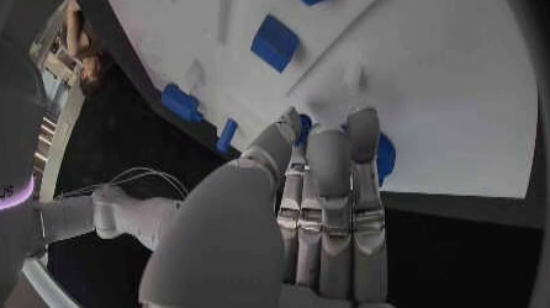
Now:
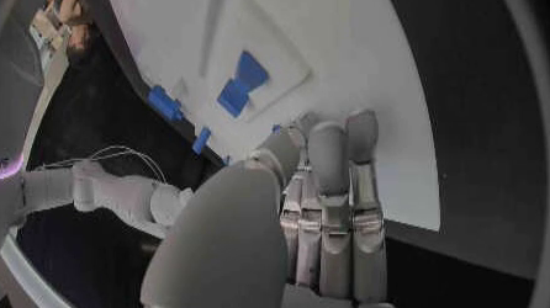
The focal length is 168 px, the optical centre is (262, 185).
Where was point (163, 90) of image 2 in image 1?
[176, 87]
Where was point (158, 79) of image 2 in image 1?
[169, 74]
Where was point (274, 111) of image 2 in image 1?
[333, 61]
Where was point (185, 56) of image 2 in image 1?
[198, 18]
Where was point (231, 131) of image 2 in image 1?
[263, 116]
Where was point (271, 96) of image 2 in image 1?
[338, 25]
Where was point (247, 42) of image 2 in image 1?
out of view
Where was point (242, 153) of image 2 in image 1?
hidden
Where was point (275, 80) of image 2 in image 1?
out of view
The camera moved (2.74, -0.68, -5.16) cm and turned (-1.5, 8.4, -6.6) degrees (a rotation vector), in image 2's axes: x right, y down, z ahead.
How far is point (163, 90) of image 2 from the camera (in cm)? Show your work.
In image 1: (176, 87)
Lens distortion: too large to triangulate
Estimated depth: about 25.2 cm
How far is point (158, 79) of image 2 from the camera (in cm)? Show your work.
In image 1: (169, 74)
Lens distortion: too large to triangulate
Estimated depth: about 22.2 cm
